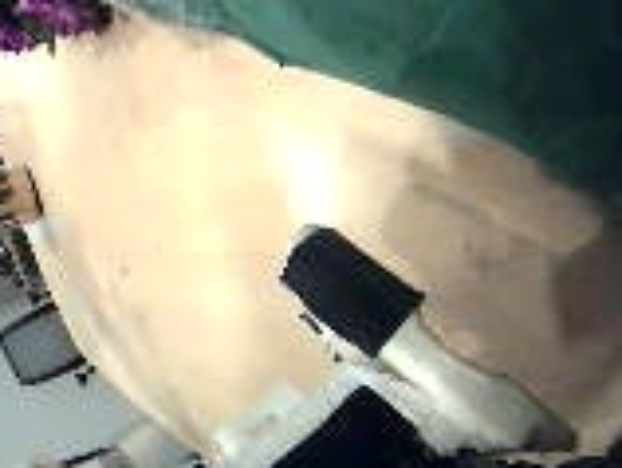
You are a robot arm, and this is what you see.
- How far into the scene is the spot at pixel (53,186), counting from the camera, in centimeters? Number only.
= 27.9
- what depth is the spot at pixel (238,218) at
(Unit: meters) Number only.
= 0.139
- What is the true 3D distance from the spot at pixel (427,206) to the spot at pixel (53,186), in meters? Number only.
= 0.400
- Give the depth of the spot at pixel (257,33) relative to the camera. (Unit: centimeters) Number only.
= 5.1
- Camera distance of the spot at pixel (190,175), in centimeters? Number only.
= 14.2
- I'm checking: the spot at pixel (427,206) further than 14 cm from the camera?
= no
